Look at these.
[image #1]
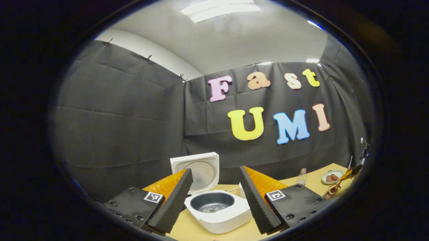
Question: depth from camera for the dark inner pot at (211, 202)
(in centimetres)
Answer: 46.6 centimetres

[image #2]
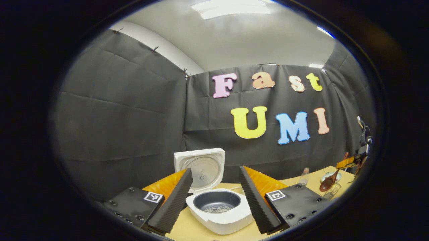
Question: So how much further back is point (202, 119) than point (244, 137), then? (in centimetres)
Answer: 21.5 centimetres

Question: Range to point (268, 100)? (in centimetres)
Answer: 96.3 centimetres

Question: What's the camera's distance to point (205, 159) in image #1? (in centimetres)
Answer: 51.8 centimetres

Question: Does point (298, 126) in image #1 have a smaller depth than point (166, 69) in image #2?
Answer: yes

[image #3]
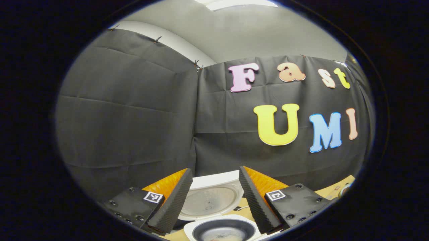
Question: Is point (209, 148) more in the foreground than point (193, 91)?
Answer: yes

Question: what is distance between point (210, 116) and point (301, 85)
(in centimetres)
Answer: 88.3 centimetres

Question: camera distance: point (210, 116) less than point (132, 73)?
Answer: no

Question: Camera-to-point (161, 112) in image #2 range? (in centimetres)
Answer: 96.3 centimetres

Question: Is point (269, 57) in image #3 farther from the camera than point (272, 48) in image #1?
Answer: no

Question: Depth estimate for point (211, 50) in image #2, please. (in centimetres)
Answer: 230.0 centimetres

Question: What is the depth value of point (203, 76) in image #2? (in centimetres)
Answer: 137.3 centimetres

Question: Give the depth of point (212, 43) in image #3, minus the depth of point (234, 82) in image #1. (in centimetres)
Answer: 84.9 centimetres

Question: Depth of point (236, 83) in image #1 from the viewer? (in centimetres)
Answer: 115.7 centimetres

